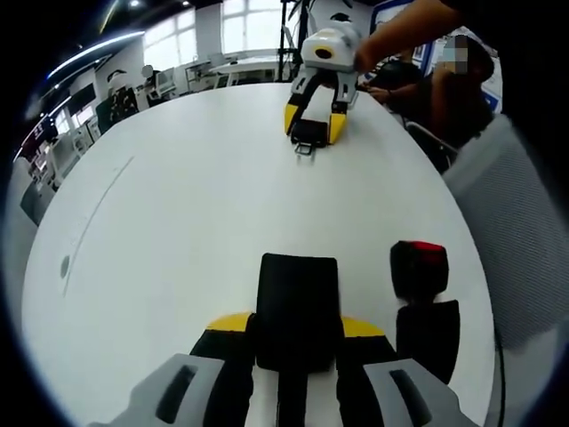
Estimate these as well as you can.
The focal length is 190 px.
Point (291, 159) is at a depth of 23.0 cm.
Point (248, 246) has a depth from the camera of 15.9 cm.
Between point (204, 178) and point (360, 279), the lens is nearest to point (360, 279).
